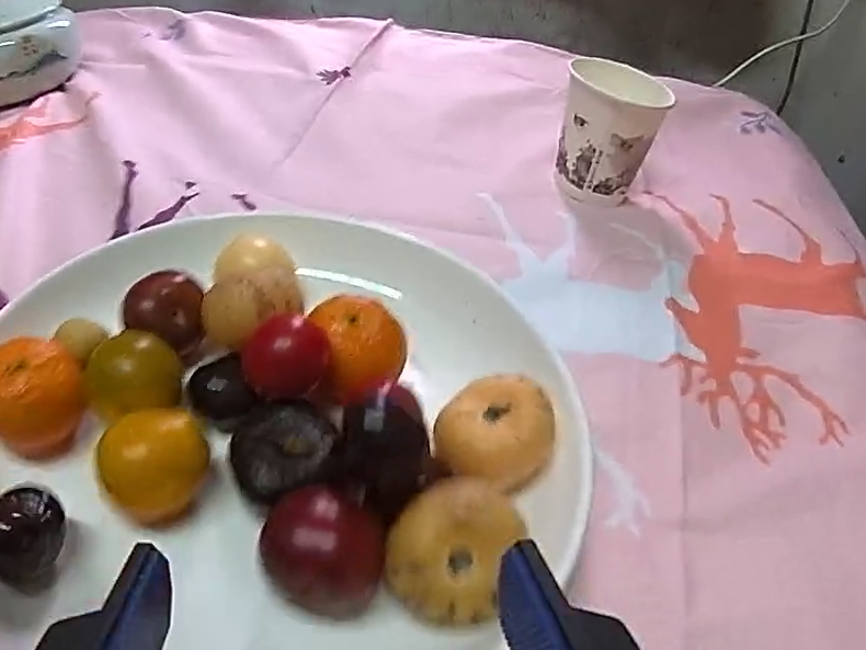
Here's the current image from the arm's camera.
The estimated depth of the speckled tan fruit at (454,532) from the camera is 20.0 centimetres.
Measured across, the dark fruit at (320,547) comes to 4.0 centimetres.
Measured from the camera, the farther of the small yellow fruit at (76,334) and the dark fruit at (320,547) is the small yellow fruit.
